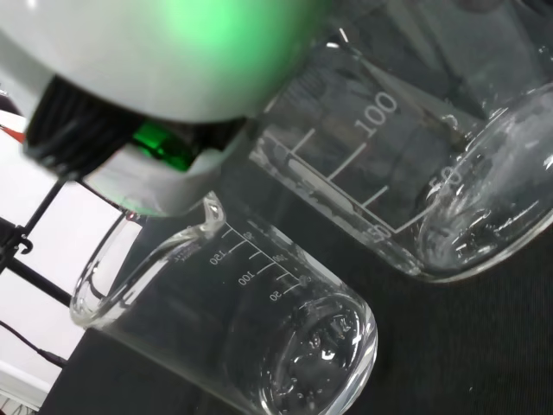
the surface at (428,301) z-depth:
201 mm
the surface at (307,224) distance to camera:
305 mm
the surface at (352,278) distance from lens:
243 mm
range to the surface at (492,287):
184 mm
